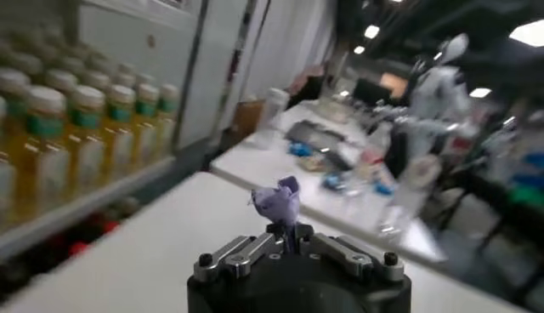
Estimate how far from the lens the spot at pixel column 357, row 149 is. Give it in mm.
1475 mm
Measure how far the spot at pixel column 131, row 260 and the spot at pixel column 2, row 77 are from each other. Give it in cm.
29.6 cm
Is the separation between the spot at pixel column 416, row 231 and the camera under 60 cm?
No
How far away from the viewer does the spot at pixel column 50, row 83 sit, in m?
0.449 m
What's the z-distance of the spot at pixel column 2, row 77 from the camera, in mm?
369 mm
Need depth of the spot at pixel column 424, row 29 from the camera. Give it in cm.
552.5 cm
